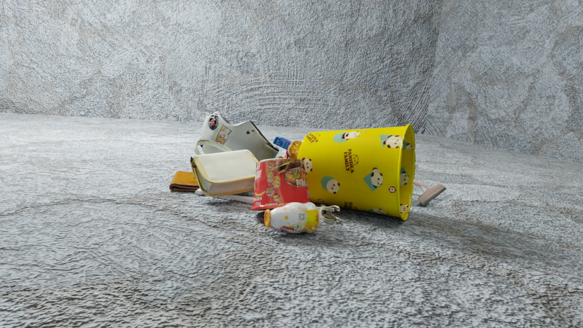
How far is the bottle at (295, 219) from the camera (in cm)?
83.8
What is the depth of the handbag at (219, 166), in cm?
107.6
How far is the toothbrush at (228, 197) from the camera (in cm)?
105.0
